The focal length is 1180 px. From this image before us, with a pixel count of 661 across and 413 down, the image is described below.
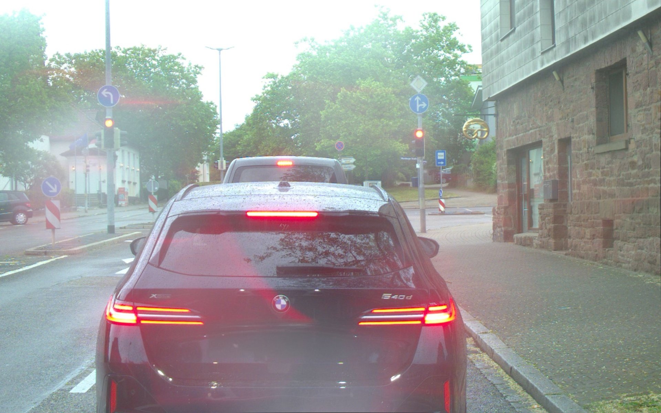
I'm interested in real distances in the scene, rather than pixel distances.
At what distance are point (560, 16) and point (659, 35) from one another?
5322 mm

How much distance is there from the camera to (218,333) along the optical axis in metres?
5.31

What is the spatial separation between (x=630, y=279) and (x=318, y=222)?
11.4 metres

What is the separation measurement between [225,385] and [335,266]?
719 millimetres

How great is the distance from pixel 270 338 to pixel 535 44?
18.3 metres

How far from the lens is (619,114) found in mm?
18954

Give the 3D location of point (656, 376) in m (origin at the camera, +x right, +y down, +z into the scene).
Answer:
(2.35, 1.24, 8.46)

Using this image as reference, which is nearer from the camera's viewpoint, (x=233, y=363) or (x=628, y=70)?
(x=233, y=363)

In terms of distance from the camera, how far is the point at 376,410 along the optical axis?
5.32m

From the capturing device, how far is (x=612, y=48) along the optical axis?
734 inches

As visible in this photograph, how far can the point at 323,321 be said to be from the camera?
529 cm

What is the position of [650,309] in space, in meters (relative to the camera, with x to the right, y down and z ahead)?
(3.45, 1.14, 12.65)

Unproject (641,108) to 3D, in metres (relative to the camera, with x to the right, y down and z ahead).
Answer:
(4.56, -1.35, 17.17)

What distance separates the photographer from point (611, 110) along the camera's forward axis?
19.0 meters

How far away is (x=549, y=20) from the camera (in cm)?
2151

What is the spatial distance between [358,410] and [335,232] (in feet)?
2.64

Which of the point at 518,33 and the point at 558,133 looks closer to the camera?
the point at 558,133

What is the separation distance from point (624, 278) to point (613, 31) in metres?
3.85

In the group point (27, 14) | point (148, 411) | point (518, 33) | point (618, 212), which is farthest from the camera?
point (27, 14)

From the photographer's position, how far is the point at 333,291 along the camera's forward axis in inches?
210

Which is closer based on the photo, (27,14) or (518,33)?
(518,33)

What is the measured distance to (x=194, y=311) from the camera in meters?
5.34

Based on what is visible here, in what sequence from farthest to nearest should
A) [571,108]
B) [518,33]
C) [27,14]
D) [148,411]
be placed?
[27,14]
[518,33]
[571,108]
[148,411]
